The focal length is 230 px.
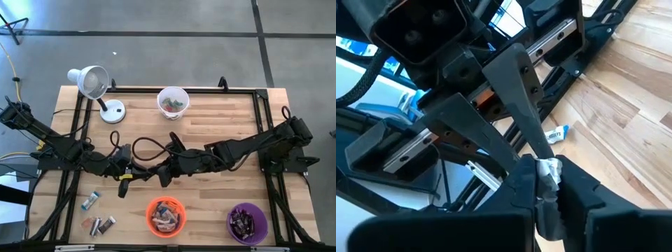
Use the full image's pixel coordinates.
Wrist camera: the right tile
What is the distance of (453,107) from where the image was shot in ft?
0.47

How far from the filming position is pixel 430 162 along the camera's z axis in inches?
7.55

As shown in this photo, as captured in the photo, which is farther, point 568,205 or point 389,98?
point 389,98

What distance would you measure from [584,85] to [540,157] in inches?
16.38

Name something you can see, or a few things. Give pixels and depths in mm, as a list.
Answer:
- blue-silver bar (556, 133): 483 mm

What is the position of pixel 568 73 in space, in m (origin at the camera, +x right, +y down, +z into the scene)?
(0.151, -0.121, 0.514)

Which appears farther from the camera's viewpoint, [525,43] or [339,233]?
[339,233]

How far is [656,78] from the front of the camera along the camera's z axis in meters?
0.36

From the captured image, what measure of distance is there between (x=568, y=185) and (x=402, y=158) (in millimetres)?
131

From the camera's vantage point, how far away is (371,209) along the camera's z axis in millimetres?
573

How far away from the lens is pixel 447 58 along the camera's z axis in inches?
5.97

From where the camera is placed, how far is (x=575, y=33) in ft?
0.58

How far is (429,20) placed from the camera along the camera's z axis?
0.14m

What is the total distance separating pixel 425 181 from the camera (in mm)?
3143

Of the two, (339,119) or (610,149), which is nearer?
(610,149)

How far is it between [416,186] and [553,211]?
3.27 m

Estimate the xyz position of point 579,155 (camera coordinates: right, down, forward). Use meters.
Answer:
(0.149, 0.059, 0.437)

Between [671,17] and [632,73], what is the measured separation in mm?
120
